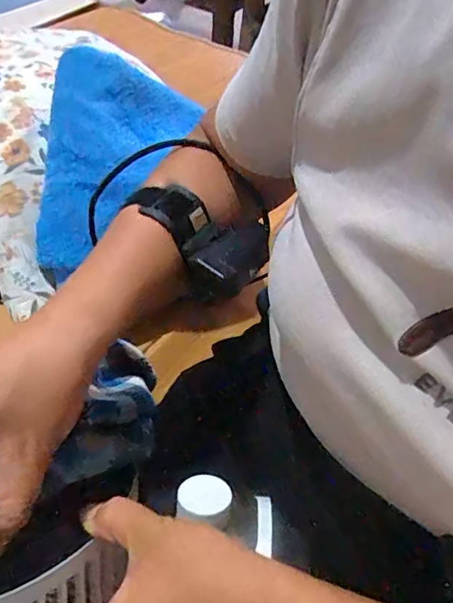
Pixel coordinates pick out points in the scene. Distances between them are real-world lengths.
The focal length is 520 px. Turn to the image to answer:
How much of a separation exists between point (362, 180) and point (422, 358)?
84 mm

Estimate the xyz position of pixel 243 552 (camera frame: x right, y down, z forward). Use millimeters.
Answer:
(9, 136, 286)

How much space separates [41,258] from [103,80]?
0.193 metres

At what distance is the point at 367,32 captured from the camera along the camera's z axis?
21.9 centimetres

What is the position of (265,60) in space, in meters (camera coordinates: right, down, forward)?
(0.023, -0.140, 0.299)

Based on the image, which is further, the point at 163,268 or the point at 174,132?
the point at 174,132

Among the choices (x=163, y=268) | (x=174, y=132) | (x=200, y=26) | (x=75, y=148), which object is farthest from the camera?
(x=200, y=26)

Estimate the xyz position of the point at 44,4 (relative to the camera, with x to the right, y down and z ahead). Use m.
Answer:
(-0.408, -0.666, 1.150)

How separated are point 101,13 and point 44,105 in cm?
64.9

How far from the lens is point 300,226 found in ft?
0.947

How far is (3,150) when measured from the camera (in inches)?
21.81

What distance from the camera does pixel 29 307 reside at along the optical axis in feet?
1.714

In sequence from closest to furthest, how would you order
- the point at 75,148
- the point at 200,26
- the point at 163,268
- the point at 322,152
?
the point at 322,152
the point at 163,268
the point at 75,148
the point at 200,26

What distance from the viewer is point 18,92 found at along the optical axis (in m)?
0.597

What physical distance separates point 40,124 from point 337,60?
0.445m

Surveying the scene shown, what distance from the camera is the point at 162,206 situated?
0.348 meters

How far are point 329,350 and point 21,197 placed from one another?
41.0 centimetres

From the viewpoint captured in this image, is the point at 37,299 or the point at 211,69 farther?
the point at 211,69

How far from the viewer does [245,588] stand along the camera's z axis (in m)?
0.269

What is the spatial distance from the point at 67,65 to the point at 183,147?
0.783ft

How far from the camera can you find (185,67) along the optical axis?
1010 millimetres

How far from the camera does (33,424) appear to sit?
26.4 centimetres

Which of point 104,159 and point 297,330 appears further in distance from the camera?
point 104,159
